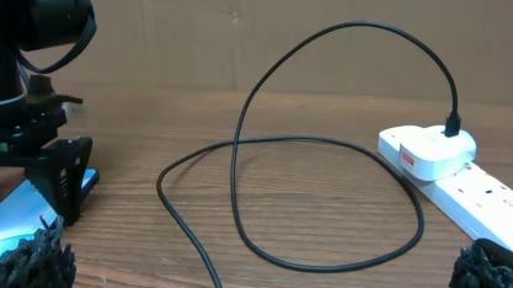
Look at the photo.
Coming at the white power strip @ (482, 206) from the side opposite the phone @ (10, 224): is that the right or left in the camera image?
right

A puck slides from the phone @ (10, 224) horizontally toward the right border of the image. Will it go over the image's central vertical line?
yes

